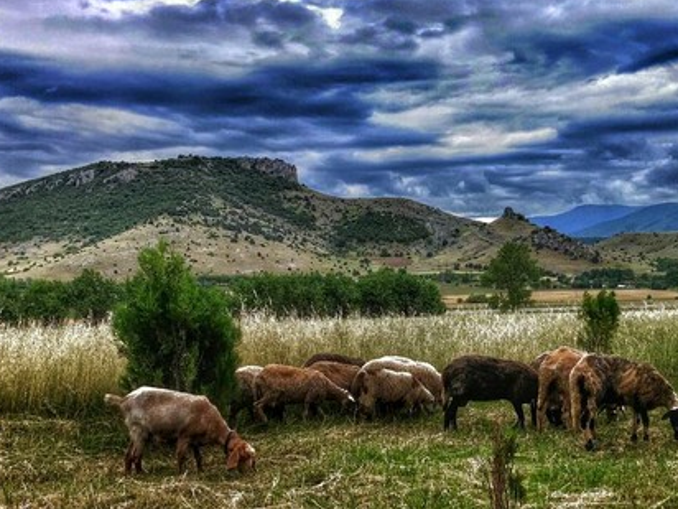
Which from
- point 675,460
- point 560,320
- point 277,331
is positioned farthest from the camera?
point 560,320

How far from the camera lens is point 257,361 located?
15.4 metres

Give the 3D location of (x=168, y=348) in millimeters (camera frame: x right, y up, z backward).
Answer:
(-2438, -1346, -10394)

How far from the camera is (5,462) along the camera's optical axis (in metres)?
8.63

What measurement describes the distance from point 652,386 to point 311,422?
5.21 metres

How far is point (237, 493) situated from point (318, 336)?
1037cm

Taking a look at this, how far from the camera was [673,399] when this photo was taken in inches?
376

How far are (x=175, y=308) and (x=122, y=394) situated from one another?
2.16 meters

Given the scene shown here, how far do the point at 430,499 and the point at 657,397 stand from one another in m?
4.55

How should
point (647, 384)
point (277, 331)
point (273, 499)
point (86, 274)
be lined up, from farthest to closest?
point (86, 274) → point (277, 331) → point (647, 384) → point (273, 499)

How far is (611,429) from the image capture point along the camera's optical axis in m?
10.8

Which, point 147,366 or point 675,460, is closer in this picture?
point 675,460

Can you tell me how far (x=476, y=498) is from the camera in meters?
6.52

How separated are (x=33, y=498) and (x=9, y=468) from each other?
1435 millimetres

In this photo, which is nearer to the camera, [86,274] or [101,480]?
[101,480]

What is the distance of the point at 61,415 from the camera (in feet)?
37.2

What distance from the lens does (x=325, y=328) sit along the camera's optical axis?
18420 millimetres

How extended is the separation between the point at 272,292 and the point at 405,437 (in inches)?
1550

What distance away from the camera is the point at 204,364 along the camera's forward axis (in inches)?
420

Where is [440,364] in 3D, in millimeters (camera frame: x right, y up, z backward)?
(2425, -2643, -17108)

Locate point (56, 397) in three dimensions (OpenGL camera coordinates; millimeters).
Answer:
(-4482, -2279, -11601)

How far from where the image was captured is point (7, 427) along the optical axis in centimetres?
1033

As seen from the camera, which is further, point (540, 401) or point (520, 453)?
point (540, 401)
